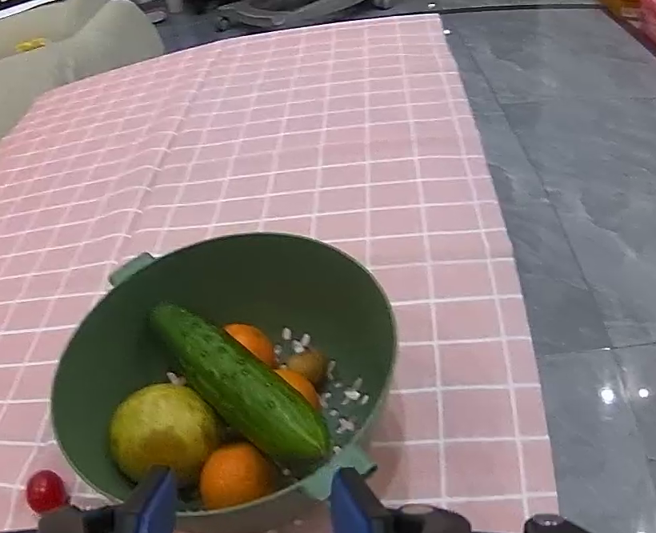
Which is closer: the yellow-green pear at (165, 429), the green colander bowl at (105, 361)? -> The yellow-green pear
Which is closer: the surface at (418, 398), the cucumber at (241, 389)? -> The cucumber at (241, 389)
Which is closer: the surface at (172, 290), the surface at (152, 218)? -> The surface at (172, 290)
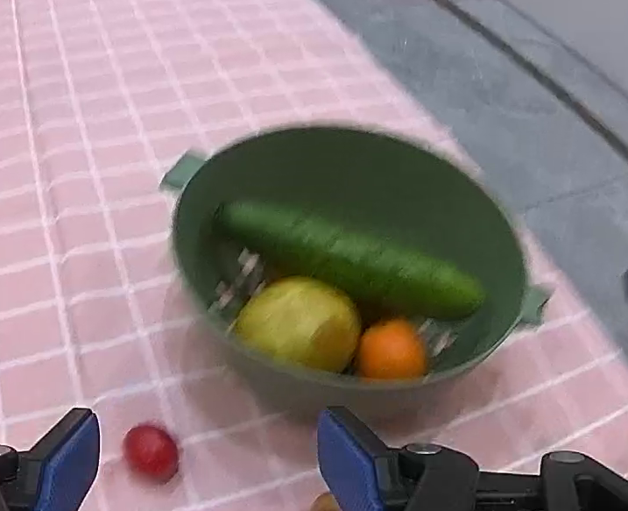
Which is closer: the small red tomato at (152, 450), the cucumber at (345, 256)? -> The small red tomato
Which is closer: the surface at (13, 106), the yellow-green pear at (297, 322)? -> The yellow-green pear at (297, 322)
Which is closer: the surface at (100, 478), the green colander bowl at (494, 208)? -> The surface at (100, 478)
